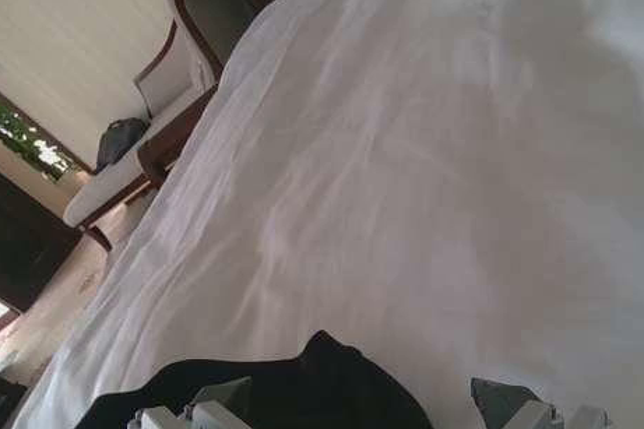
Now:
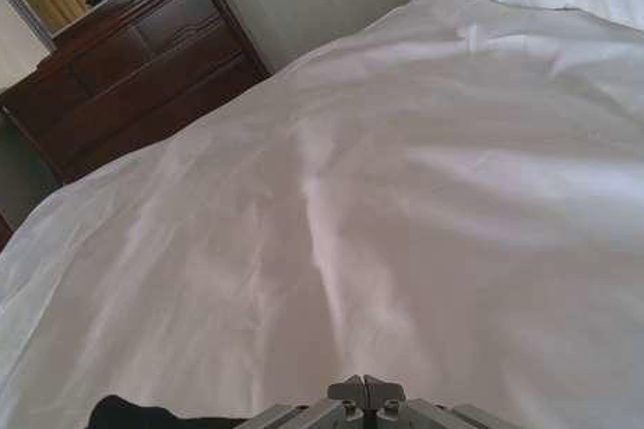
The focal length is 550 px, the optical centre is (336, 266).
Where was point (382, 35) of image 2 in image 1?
out of view
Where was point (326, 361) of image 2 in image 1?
[572, 8]
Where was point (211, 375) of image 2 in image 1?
[443, 58]
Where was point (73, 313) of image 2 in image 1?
[300, 68]
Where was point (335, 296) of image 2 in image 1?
out of view
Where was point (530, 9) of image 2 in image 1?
out of view
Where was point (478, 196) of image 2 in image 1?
out of view
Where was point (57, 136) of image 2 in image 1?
out of view
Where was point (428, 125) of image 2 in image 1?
out of view
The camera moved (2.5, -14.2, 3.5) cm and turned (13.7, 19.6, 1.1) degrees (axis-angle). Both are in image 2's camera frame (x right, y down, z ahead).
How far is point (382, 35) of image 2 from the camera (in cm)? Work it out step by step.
Same point in image 1: out of view, so can't triangulate
Depth ≈ 100.9 cm
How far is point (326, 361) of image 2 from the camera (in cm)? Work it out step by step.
Same point in image 1: (572, 8)
Lens distortion: small
Without the rotation = (572, 8) rotated by (-13.7, -19.6, -1.1) degrees = (358, 166)
Shift in y = 166 - 361 = -195 px
Pixels from centre = 166 - 266 = -100 px
Depth = (focal length · move down - pixels from centre · move ahead) / shift = (550 · (-14.2) - (-100) · 3.5) / (-195) = (-7810 - (-350)) / (-195) = -7460 / (-195) = 38.3 cm
